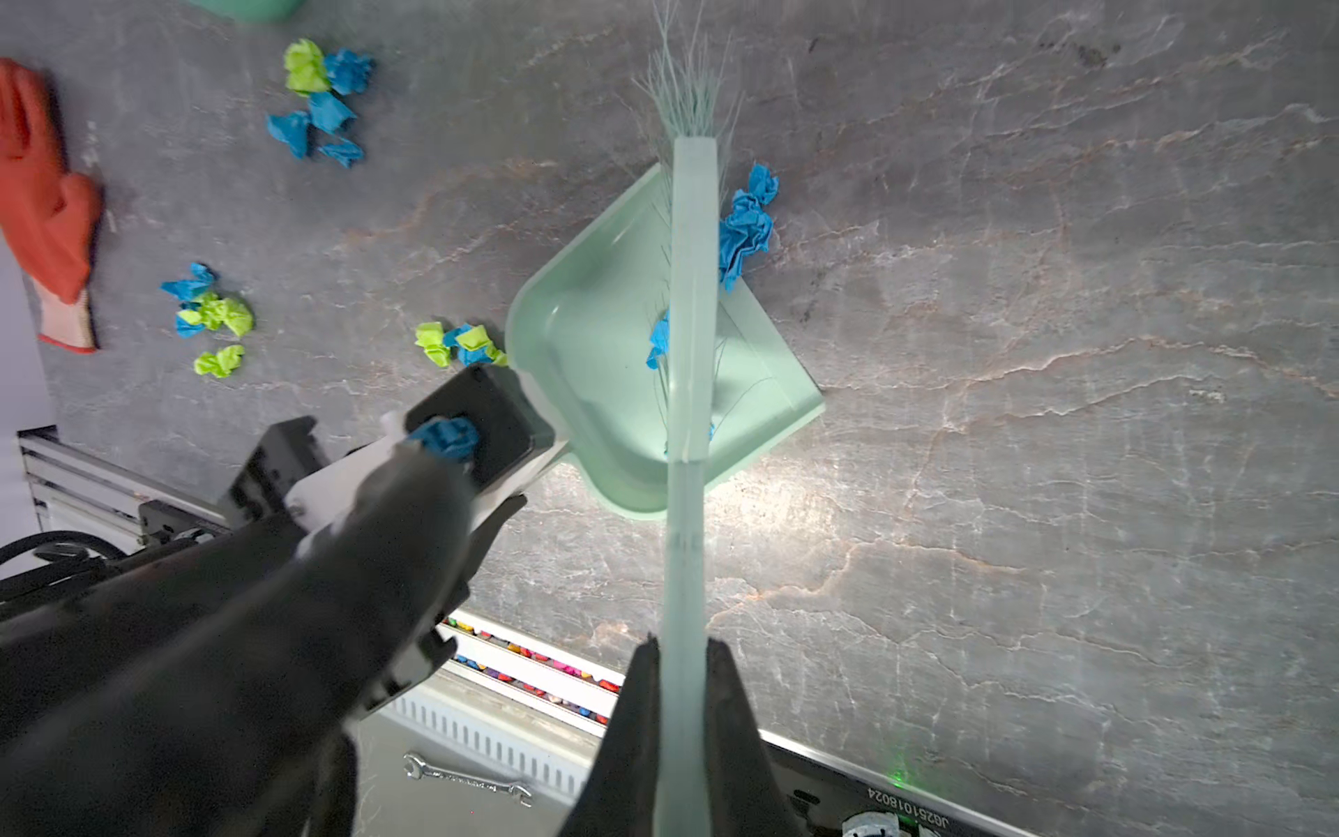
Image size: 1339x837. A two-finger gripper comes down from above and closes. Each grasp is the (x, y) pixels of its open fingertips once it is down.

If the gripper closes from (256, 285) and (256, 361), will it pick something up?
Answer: No

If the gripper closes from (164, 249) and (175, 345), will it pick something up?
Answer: No

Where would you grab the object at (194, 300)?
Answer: [[221, 278], [232, 345]]

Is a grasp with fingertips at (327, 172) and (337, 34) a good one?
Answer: Yes

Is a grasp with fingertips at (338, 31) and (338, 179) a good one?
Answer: Yes

